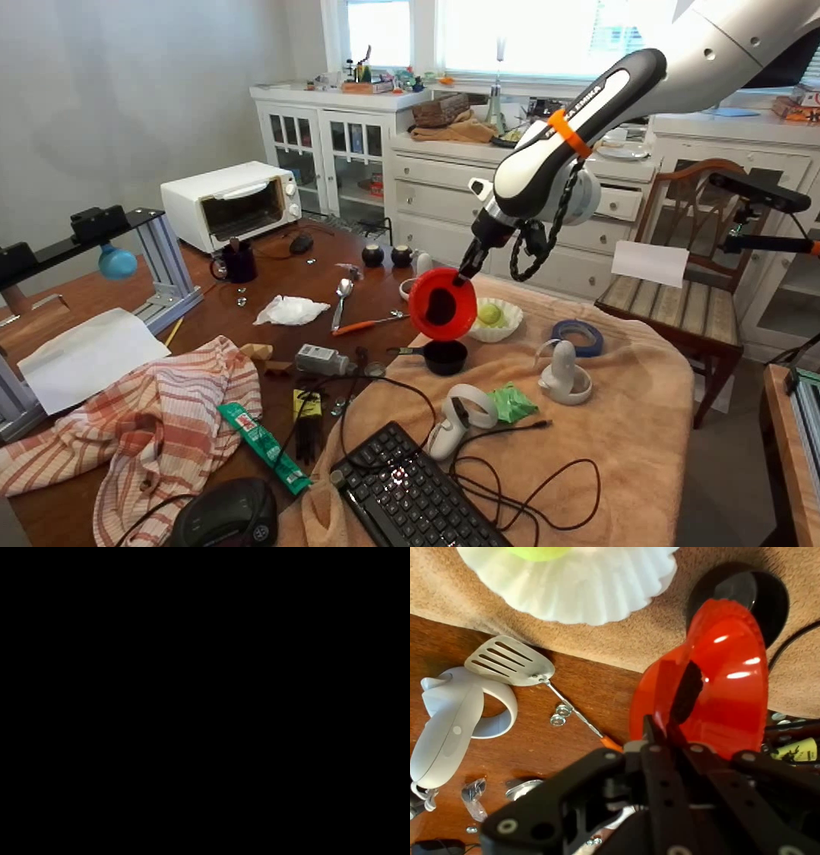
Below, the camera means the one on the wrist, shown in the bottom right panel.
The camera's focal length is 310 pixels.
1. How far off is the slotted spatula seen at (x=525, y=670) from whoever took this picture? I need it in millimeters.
approx. 325 millimeters
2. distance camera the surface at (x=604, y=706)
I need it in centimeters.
approx. 39.4 centimeters
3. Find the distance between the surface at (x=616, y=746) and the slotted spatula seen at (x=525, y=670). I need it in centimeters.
approx. 17.4 centimeters
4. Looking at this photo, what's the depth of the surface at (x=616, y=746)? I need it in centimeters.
approx. 43.5 centimeters
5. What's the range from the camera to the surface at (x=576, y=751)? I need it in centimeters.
approx. 46.0 centimeters
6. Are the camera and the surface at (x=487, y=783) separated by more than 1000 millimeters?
no
